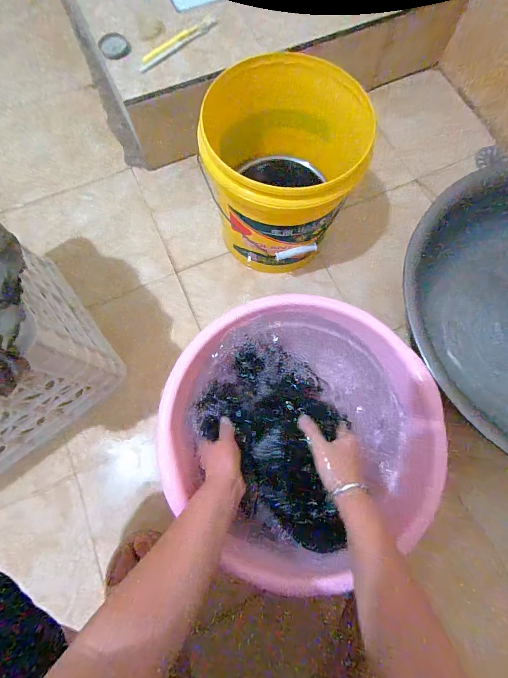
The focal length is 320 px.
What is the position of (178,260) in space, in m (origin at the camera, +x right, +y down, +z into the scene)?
(-0.166, -0.173, 0.710)

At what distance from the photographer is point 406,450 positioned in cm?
48.0

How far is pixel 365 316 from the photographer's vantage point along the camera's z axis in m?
0.522

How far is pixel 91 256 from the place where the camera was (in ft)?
2.406

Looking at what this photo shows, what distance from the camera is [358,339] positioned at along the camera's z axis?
0.529m

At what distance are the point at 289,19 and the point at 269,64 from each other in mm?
292

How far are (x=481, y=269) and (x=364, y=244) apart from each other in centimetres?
25.2

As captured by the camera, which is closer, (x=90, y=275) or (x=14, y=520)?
(x=14, y=520)

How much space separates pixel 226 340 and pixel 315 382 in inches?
6.24

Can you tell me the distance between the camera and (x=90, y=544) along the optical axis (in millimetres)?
563

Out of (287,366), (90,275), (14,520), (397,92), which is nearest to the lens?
(287,366)

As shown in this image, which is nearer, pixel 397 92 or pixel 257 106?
pixel 257 106

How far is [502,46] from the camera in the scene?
0.698m

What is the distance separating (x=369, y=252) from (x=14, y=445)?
0.846 meters

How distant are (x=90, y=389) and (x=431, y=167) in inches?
40.83

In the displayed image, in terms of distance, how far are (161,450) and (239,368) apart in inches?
6.45

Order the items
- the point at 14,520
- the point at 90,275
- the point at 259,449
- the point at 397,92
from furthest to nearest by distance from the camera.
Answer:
the point at 397,92
the point at 90,275
the point at 14,520
the point at 259,449

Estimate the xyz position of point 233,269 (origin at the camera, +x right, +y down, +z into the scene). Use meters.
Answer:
(-0.047, -0.160, 0.735)

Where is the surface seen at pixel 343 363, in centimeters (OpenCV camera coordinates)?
(15.0, 4.1, 54.0)

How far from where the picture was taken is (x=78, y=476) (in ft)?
1.959

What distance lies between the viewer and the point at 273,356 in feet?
1.678

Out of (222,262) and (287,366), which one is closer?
(287,366)

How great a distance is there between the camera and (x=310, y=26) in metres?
0.693
